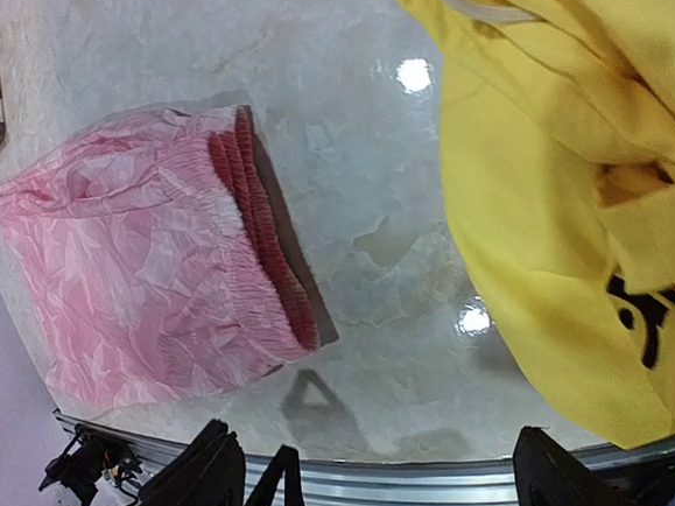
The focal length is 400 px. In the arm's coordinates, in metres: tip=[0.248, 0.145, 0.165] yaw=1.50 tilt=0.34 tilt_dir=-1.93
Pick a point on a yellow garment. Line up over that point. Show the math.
Yellow garment: at (595, 118)
Where the gripper would land: (460, 255)
Gap right in the picture ≈ 0.046 m
Gap up in the picture ≈ 0.082 m
Picture right, in the arm's axes = (cos(yaw), sin(yaw)) = (cos(1.50), sin(1.50)) = (0.071, 0.997)
Picture up, in the arm's axes = (-sin(yaw), cos(yaw)) = (-0.997, 0.071)
Move = gap right × picture right + gap up × picture up = 0.046 × (0.071, 0.997) + 0.082 × (-0.997, 0.071) = (-0.078, 0.052) m
Goal = tip + move = (0.248, 0.145) + (-0.078, 0.052) = (0.170, 0.197) m
Distance to move = √((-0.078)² + 0.052²) = 0.094 m
Lined up to begin with (within 0.02 m)? 0.094 ≥ 0.02, so no
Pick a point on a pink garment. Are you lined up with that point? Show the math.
Pink garment: at (159, 308)
Where the gripper would land: (460, 255)
Gap right in the picture ≈ -0.240 m
Gap up in the picture ≈ -0.060 m
Picture right, in the arm's axes = (cos(yaw), sin(yaw)) = (cos(1.50), sin(1.50)) = (0.071, 0.997)
Picture up, in the arm's axes = (-sin(yaw), cos(yaw)) = (-0.997, 0.071)
Move = gap right × picture right + gap up × picture up = -0.240 × (0.071, 0.997) + (-0.060) × (-0.997, 0.071) = (0.043, -0.244) m
Goal = tip + move = (0.248, 0.145) + (0.043, -0.244) = (0.291, -0.099) m
Distance to move = √(0.043² + (-0.244)²) = 0.248 m
Lined up (within 0.02 m)? 0.248 ≥ 0.02, so no
